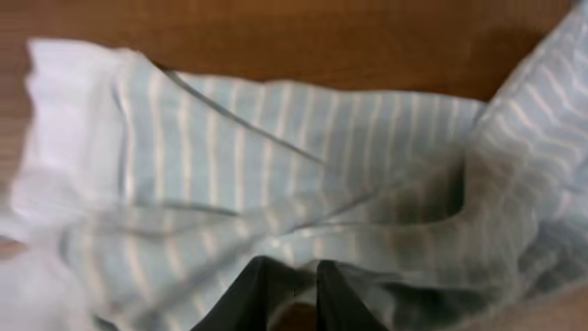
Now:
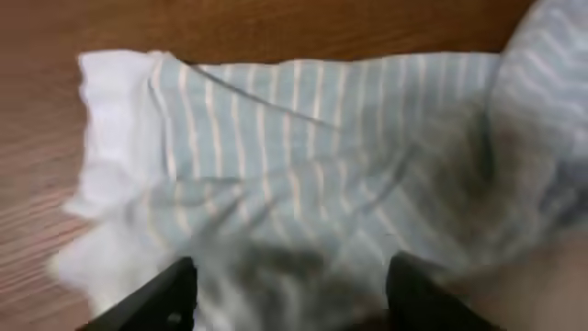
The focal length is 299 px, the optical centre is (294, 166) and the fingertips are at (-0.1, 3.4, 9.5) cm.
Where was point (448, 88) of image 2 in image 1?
[440, 130]
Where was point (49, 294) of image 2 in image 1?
out of view
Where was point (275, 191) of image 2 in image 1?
[251, 231]
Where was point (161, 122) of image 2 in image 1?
[122, 133]
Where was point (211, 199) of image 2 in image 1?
[173, 232]
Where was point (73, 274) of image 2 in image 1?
out of view
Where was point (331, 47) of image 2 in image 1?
[325, 72]
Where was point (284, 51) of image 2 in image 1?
[273, 70]
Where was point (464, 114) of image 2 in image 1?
[451, 158]
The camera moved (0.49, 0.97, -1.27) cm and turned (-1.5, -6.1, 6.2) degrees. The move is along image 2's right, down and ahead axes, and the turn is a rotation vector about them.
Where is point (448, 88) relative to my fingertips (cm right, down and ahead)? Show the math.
In image 1: (440, 130)
Lens distortion: small
With the camera's turn undone = (440, 130) rotated by (1.5, 6.1, -6.2) degrees = (477, 101)
Shift in x = 477 - 448 = 29 px
Pixels from centre = 477 - 294 = 183 px
Depth = (focal length × move right - pixels from centre × move ahead) / shift = (299 × 0.49 - 183 × (-1.27)) / 29 = (146.51 - (-232.41)) / 29 = 378.92 / 29 = 13.1 cm
Right of the camera = (x - centre x) × depth / focal length = (448 - 294) × 13.1 / 299 = 6.7 cm
Down from the camera = (y - centre y) × depth / focal length = (88 - 166) × 13.1 / 299 = -3.4 cm
Offset = (right, down, depth) - fingertips = (6.7, -3.4, 13.1) - (-0.1, 3.4, 9.5) = (6.8, -6.8, 3.6) cm
Between the fingers? no
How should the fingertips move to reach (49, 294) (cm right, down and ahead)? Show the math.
In image 1: out of view, so can't triangulate
Depth by eye ≈ 11.8 cm
Right of the camera = (x - centre x) × depth / focal length = (49 - 294) × 11.8 / 299 = -9.7 cm
Down from the camera = (y - centre y) × depth / focal length = (294 - 166) × 11.8 / 299 = 5.1 cm
Offset = (right, down, depth) - fingertips = (-9.7, 5.1, 11.8) - (-0.1, 3.4, 9.5) = (-9.6, 1.7, 2.3) cm
Between the fingers? no
